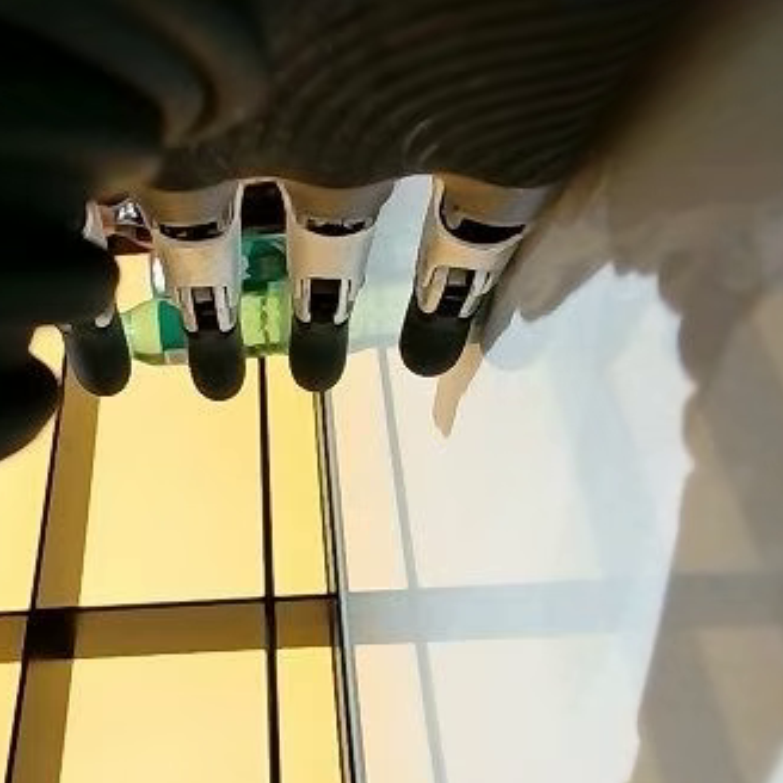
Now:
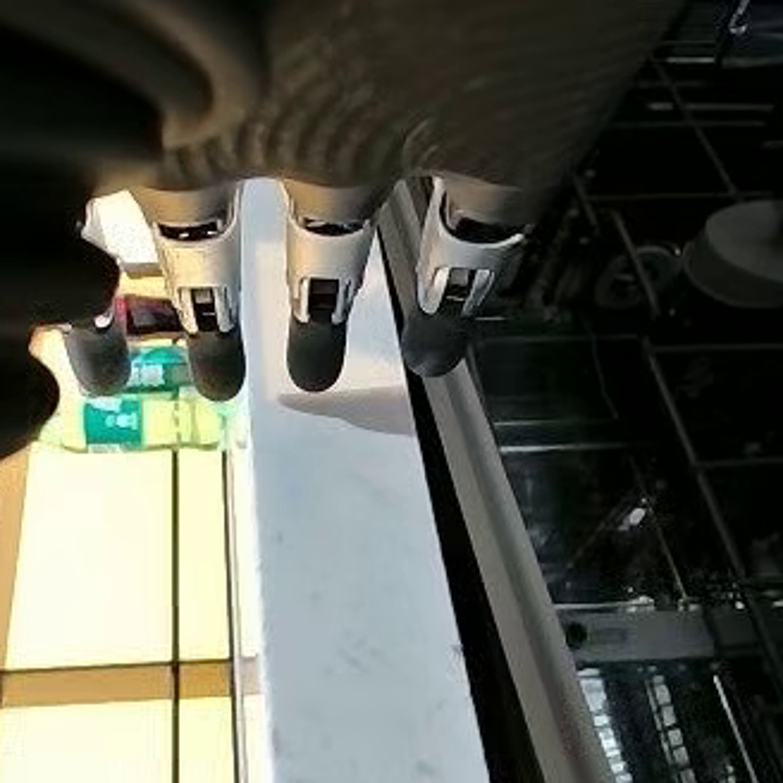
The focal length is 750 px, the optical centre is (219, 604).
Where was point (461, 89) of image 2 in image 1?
on the gripper
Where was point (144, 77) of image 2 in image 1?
on the gripper
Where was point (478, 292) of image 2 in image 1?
on the gripper
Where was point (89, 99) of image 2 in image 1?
on the gripper
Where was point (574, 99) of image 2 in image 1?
on the gripper
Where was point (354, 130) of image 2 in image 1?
on the gripper
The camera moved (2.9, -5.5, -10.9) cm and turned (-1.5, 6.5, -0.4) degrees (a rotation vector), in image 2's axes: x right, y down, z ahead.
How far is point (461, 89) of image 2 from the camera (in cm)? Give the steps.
In image 1: it moves with the camera, so can't triangulate
Depth ≈ 7.1 cm
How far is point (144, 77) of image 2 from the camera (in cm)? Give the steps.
In image 1: it moves with the camera, so can't triangulate
Depth ≈ 5.5 cm
